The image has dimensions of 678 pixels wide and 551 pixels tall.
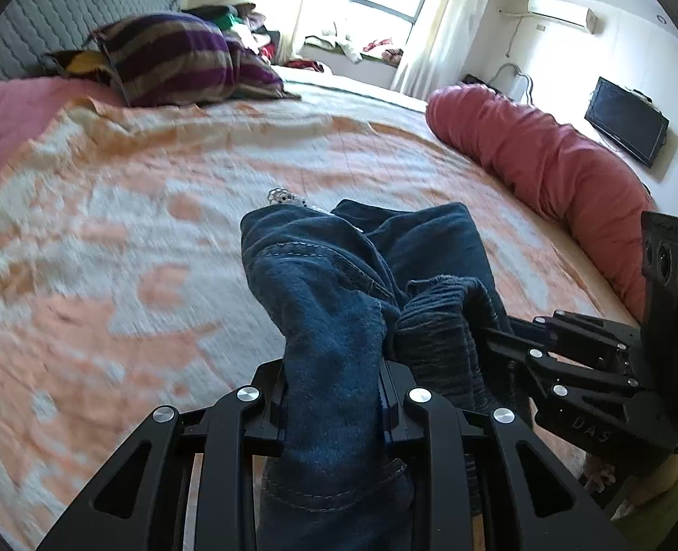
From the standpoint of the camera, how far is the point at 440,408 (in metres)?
0.07

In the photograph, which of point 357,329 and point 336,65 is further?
point 336,65

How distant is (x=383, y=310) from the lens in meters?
0.11

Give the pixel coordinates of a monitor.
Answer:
(626, 120)

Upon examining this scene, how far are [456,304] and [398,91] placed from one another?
3.10 m

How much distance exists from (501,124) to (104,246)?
0.91m

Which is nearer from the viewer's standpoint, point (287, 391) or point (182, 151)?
point (287, 391)

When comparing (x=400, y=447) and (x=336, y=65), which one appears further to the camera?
(x=336, y=65)

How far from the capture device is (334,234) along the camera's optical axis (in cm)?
13.4

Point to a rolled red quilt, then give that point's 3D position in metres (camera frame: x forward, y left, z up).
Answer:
(543, 153), at (0.555, -0.551, 0.324)

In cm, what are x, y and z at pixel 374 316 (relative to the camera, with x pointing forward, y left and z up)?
(10.4, -1.3, -1.5)

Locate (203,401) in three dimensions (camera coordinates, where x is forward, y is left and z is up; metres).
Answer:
(0.153, 0.087, -0.081)

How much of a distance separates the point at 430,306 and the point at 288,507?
91 mm

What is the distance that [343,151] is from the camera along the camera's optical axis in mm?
513

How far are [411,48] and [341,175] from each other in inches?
113.35

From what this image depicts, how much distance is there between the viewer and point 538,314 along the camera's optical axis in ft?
1.03

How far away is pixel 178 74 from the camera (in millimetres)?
401

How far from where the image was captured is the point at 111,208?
0.24 meters

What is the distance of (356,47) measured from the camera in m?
2.17
